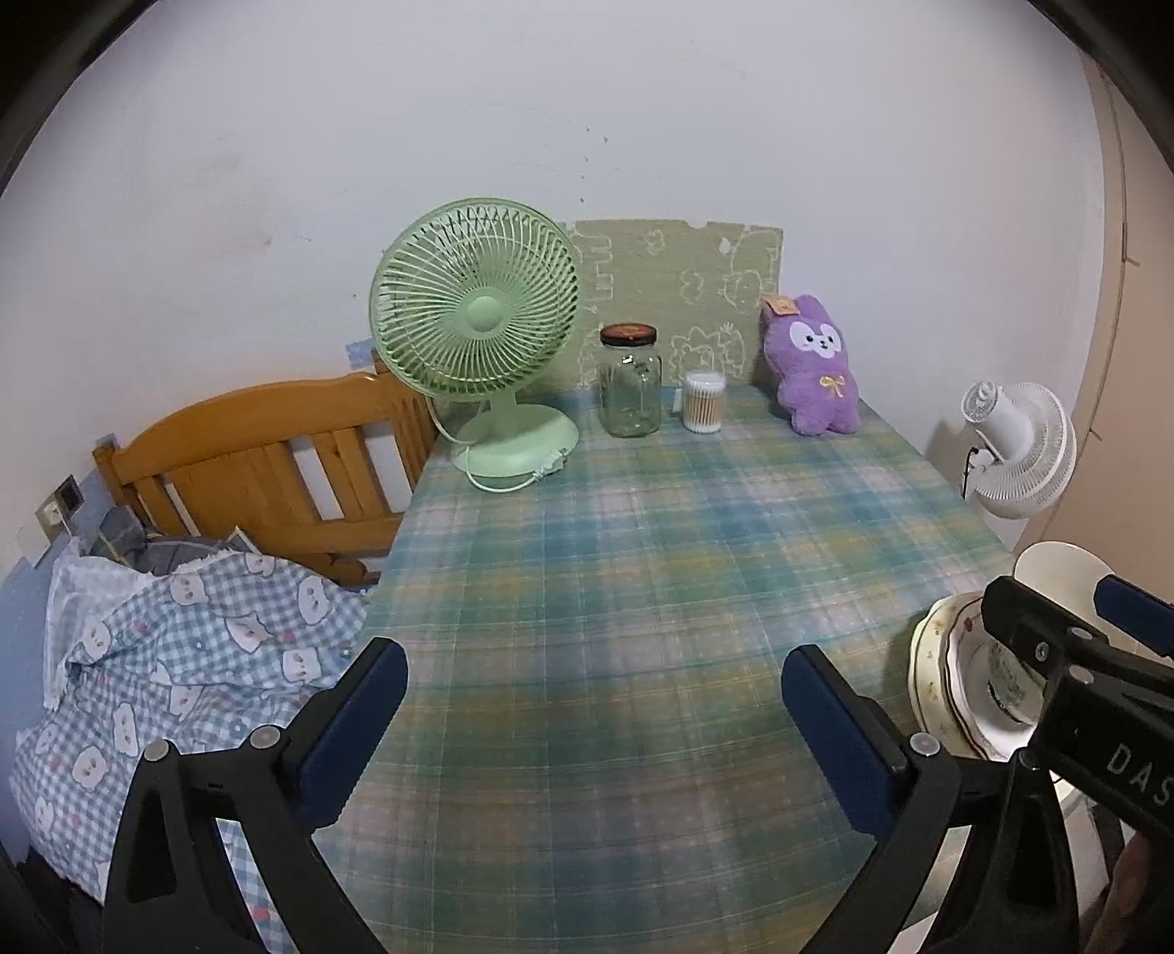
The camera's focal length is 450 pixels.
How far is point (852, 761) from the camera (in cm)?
6.7
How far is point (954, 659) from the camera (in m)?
0.234
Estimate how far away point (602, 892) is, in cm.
19.1
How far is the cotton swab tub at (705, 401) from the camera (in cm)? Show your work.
True span ≈ 8.4 cm
Opposite edges: (703, 371), (703, 434)
Span in the image = 434 - 371 = 63 px
Depth = focal length · true span / span in the image = 450 · 8.4 / 63 = 60.0 cm
